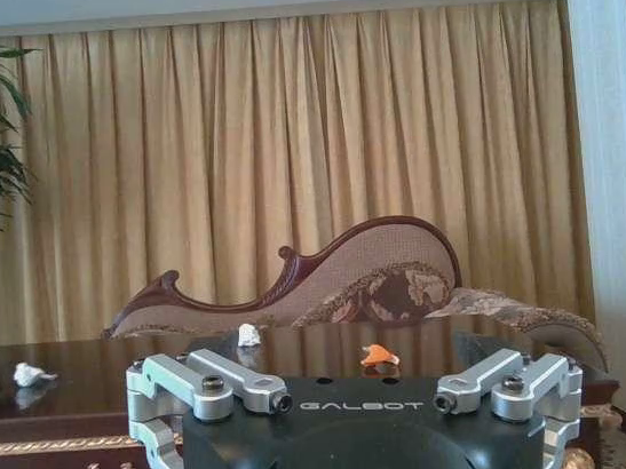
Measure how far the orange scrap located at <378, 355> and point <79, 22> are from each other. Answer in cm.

About 280 cm.

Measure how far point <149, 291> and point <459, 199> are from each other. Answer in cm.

About 178 cm.

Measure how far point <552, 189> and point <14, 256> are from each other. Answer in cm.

About 324 cm.

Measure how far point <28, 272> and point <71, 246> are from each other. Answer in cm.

About 29 cm.

